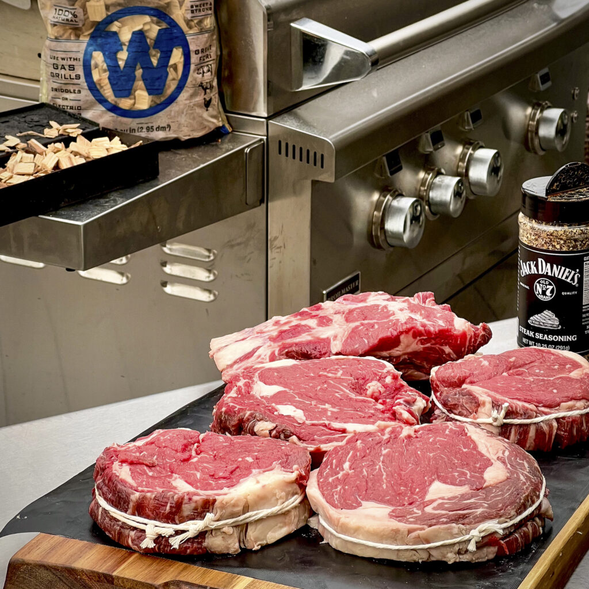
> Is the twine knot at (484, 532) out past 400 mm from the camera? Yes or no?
Yes.
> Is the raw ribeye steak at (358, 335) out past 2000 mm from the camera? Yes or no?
No.
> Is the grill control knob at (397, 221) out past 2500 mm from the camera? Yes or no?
No.
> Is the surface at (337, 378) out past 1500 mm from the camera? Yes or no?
No.
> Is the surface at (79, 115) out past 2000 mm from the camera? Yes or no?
No.
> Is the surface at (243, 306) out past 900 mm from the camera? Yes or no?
Yes.
